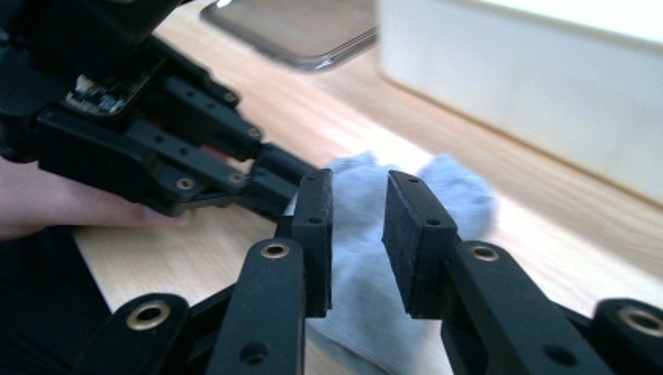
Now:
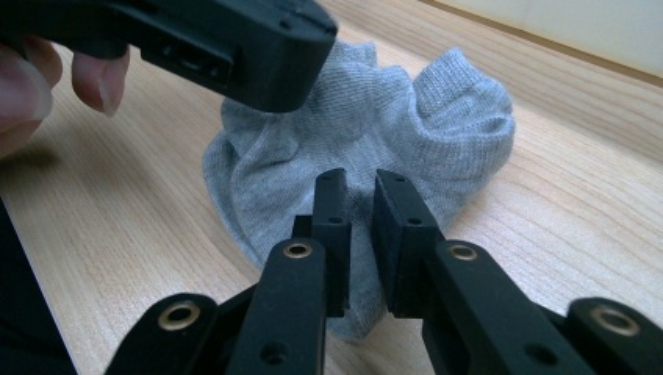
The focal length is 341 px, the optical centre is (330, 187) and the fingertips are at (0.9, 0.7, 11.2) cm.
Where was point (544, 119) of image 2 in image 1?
[519, 208]
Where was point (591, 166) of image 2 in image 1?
[557, 248]
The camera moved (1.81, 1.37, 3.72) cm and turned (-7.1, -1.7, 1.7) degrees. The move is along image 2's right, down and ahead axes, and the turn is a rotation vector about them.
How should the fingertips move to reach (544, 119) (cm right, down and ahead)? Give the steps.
In image 1: (519, 208)
Lens distortion: small
With the camera's turn undone = (519, 208) rotated by (7.1, 1.7, -1.7) degrees = (533, 160)
Disparity in y = 160 - 119 = 41 px
Pixels from centre = 160 - 187 = -27 px
Depth = (focal length · move down - pixels from centre · move ahead) / disparity = (341 · 1.37 - (-27) · 3.72) / 41 = (467.17 - (-100.44)) / 41 = 567.61 / 41 = 13.8 cm
Right of the camera = (x - centre x) · depth / focal length = (544 - 330) · 13.8 / 341 = 8.7 cm
Down from the camera = (y - centre y) · depth / focal length = (119 - 187) · 13.8 / 341 = -2.8 cm
From the fingertips = (right, down, depth) - fingertips = (8.7, -2.8, 13.8) - (0.9, 0.7, 11.2) = (7.8, -3.5, 2.6) cm
Between the fingers? no
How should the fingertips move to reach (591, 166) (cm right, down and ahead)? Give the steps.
In image 1: (557, 248)
Lens distortion: small
With the camera's turn undone = (557, 248) rotated by (7.1, 1.7, -1.7) degrees = (570, 199)
Disparity in y = 199 - 166 = 33 px
Pixels from centre = 199 - 187 = 12 px
Depth = (focal length · move down - pixels from centre · move ahead) / disparity = (341 · 1.37 - 12 · 3.72) / 33 = (467.17 - 44.64) / 33 = 422.53 / 33 = 12.8 cm
Right of the camera = (x - centre x) · depth / focal length = (591 - 330) · 12.8 / 341 = 9.8 cm
Down from the camera = (y - centre y) · depth / focal length = (166 - 187) · 12.8 / 341 = -0.8 cm
From the fingertips = (right, down, depth) - fingertips = (9.8, -0.8, 12.8) - (0.9, 0.7, 11.2) = (8.9, -1.5, 1.6) cm
Between the fingers? no
